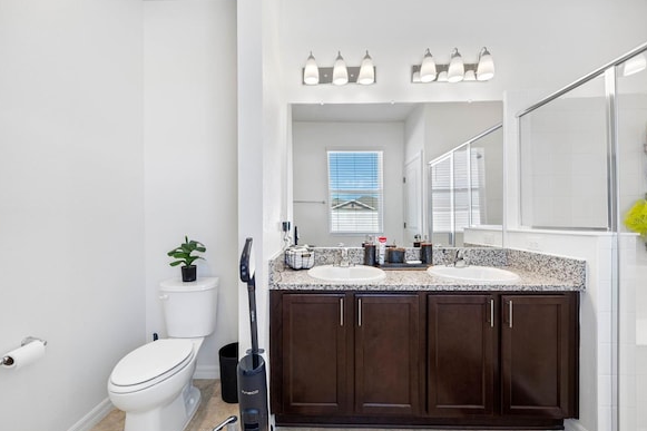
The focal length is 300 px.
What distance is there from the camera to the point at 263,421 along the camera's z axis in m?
1.20

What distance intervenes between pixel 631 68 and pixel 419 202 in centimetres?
131

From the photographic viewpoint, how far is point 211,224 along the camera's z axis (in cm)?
232

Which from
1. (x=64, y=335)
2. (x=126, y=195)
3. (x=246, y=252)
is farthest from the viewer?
(x=126, y=195)

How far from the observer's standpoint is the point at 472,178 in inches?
92.9

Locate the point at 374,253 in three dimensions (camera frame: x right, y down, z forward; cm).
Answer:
(38, 29, 227)

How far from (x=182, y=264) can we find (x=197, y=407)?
97 centimetres

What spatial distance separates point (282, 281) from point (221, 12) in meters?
2.12

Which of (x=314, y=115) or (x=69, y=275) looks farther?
(x=314, y=115)

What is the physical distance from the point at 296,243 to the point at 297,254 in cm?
29

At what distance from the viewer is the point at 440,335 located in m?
1.68

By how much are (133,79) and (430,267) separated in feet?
8.39

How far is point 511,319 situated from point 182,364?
71.9 inches

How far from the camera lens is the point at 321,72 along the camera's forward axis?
237cm

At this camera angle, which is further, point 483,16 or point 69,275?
point 483,16

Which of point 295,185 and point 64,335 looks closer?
point 64,335

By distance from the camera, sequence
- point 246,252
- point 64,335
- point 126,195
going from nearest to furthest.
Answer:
point 246,252, point 64,335, point 126,195

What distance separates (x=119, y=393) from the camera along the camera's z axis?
1.37m

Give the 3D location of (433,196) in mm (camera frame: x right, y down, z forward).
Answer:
(841, -142, 2347)

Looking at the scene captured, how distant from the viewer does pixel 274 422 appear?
1.71 m

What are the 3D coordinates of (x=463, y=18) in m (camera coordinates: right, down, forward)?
(1.07, -1.51, 2.38)

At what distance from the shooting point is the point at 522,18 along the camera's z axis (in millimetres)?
2375

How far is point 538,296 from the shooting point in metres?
1.70
